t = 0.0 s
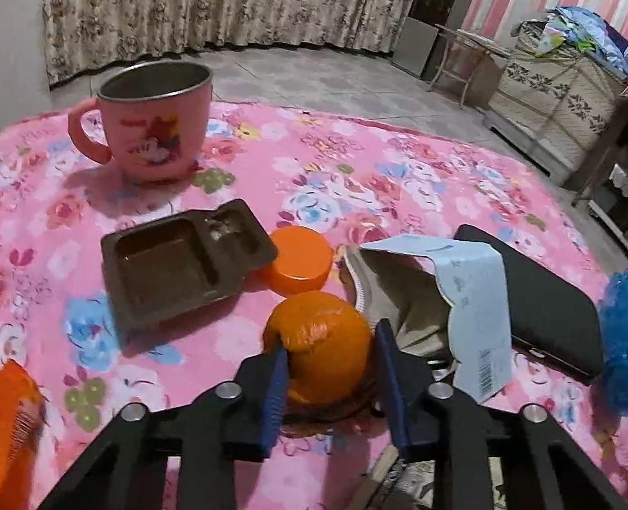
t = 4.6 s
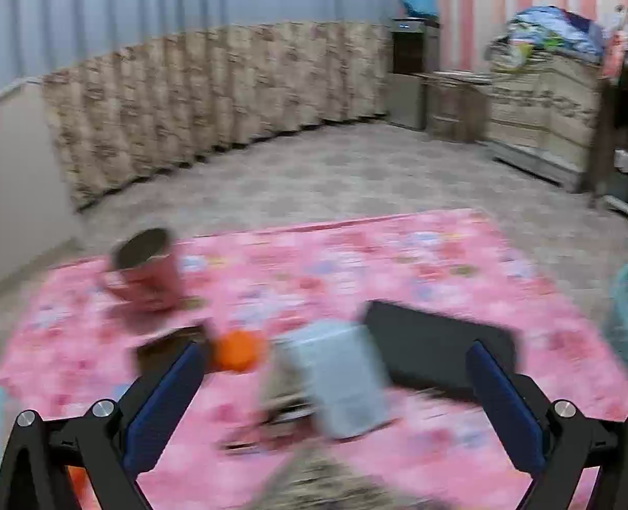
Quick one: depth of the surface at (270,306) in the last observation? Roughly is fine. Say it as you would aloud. three hundred fourteen millimetres
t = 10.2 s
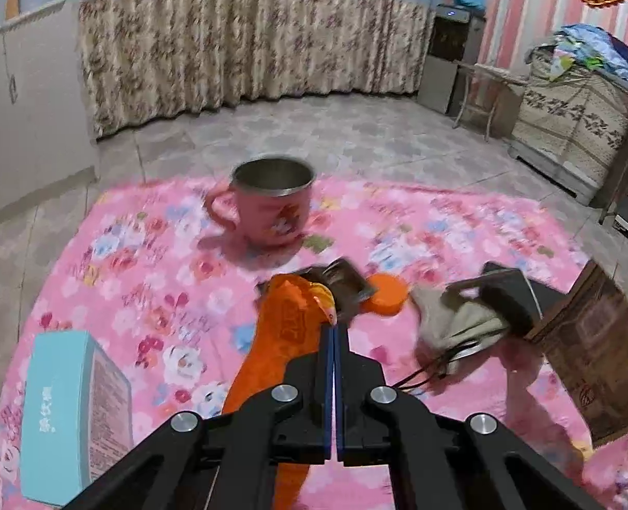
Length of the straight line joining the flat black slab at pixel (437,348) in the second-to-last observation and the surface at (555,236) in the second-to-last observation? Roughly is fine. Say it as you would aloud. one thousand three hundred eighty-three millimetres
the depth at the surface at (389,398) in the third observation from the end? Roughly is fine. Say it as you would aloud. eighty millimetres
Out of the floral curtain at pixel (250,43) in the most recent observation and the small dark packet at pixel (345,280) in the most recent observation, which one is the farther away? the floral curtain
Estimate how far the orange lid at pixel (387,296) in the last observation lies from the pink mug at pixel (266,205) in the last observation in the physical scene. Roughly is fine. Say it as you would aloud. one hundred twenty-eight millimetres
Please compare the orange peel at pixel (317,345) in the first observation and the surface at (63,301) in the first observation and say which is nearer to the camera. the orange peel at pixel (317,345) in the first observation
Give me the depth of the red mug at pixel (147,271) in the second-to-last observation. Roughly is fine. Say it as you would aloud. two hundred seventy-six millimetres
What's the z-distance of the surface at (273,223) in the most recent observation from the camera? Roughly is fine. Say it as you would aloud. two hundred eighty-four millimetres
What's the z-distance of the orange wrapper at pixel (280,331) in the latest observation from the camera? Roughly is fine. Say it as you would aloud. one hundred thirty-two millimetres
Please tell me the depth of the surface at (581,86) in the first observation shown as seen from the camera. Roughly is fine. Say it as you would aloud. one thousand one hundred ninety millimetres
